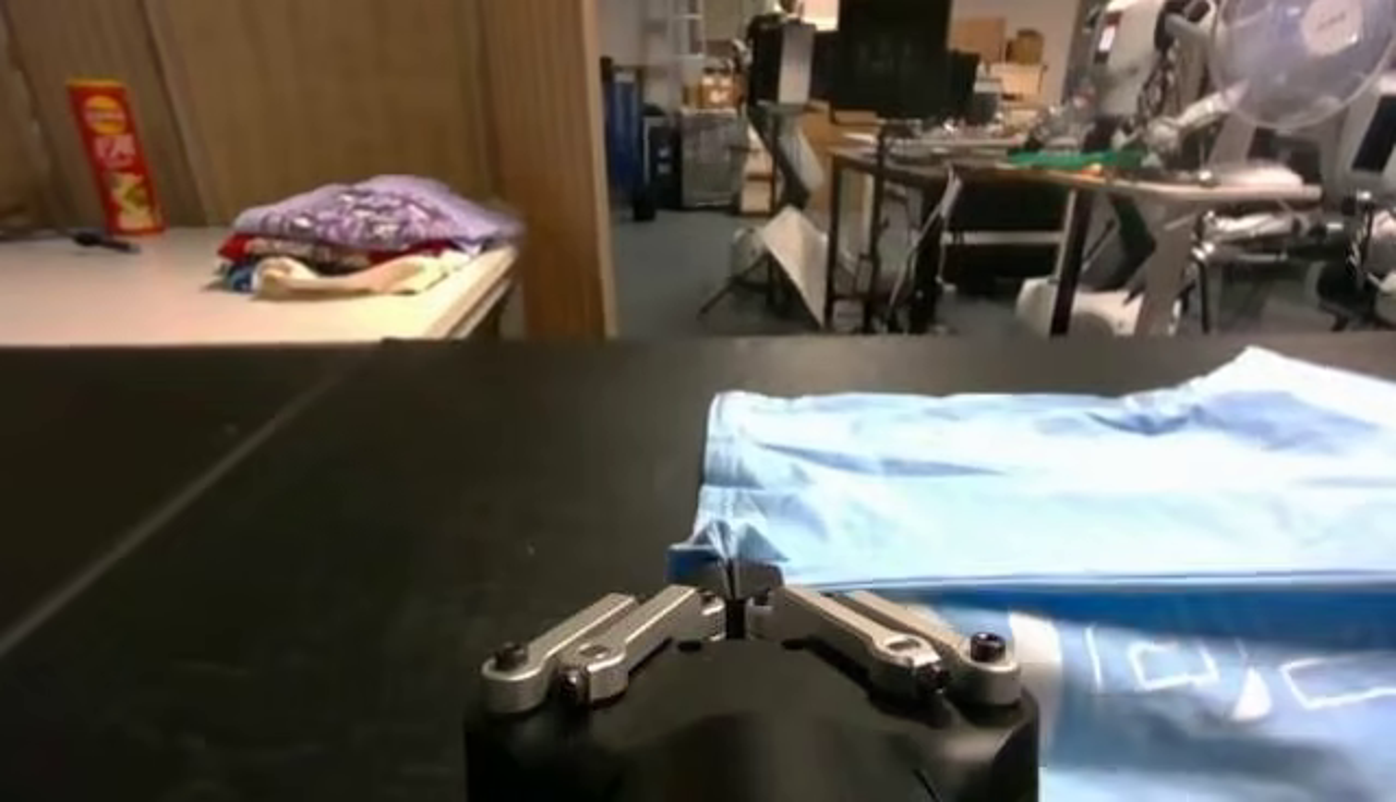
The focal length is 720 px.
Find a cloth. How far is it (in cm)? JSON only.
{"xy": [389, 212], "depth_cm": 76.8}
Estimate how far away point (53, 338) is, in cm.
61.3
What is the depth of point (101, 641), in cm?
27.0
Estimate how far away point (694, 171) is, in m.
5.897
